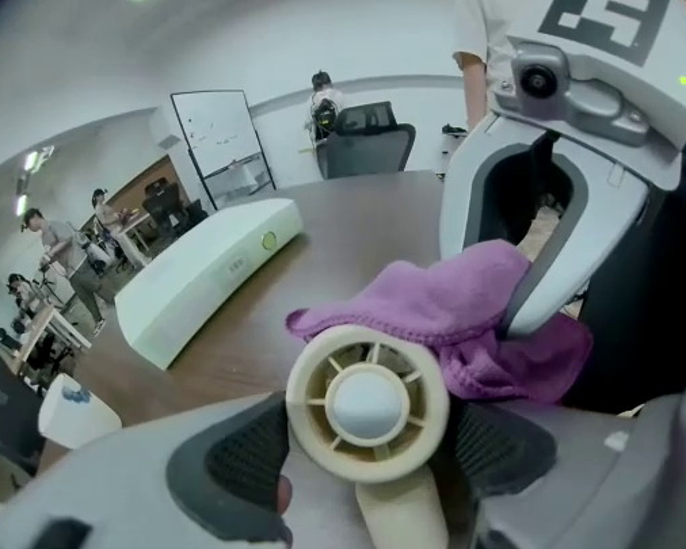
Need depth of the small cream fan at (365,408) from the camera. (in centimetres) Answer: 6.9 centimetres
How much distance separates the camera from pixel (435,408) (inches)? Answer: 2.5 inches
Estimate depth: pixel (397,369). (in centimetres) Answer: 7.9 centimetres
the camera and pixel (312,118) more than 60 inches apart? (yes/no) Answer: Yes
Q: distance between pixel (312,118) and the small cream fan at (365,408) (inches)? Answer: 124.8 inches
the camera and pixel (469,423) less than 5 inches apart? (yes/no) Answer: Yes
